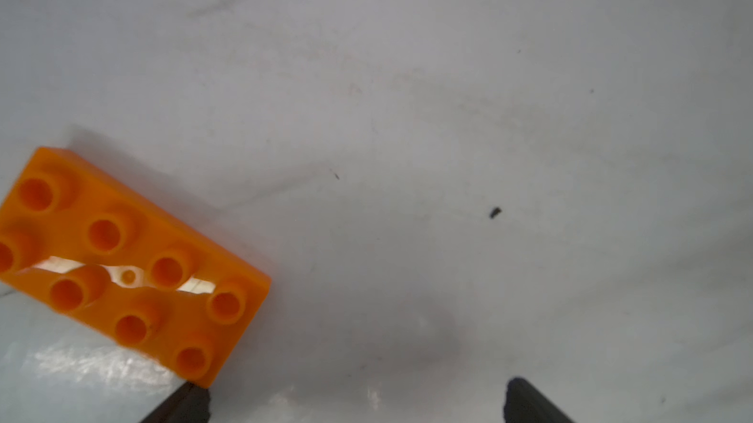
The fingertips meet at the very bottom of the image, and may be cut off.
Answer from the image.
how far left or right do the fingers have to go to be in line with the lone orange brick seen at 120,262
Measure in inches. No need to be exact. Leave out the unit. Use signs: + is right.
-2
